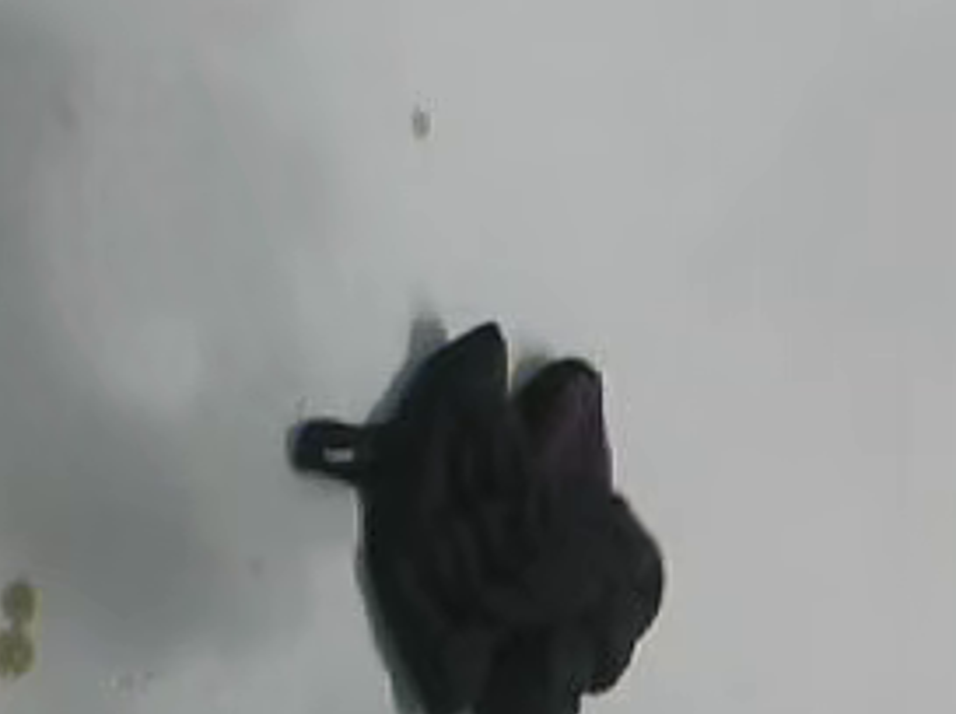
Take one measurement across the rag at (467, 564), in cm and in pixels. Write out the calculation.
Real size: about 7.5 cm
Edge pixels: (368, 608), (622, 497)
Apparent size = sqrt((622 - 368)^2 + (608 - 497)^2) = 277 px
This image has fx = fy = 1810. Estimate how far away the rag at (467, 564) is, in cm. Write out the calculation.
Distance from the camera = focal length * real size / apparent size = 1810 * 7.5 / 277 = 49.0 cm
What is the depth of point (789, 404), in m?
0.62
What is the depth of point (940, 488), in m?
0.69
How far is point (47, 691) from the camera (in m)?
0.42
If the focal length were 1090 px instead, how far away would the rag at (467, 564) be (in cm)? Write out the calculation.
Distance from the camera = focal length * real size / apparent size = 1090 * 7.5 / 277 = 29.5 cm
